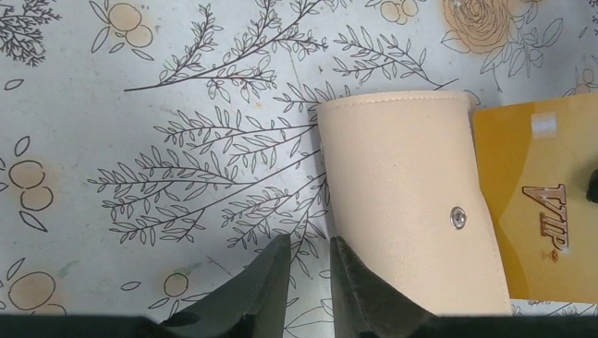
- deeper of the surface at (126, 300) and the surface at (533, 228): The surface at (533, 228).
- measured depth of the surface at (133, 161): 138 millimetres.
- estimated depth of the surface at (105, 11): 140 millimetres.
- viewer distance to the surface at (430, 325): 37 millimetres.
- which nearer the surface at (215, 46) vs the surface at (451, 10): The surface at (215, 46).
- line length the surface at (105, 11) to the surface at (430, 325): 146 millimetres.
- Euclidean distance the surface at (126, 300) to the surface at (133, 161): 47 millimetres.
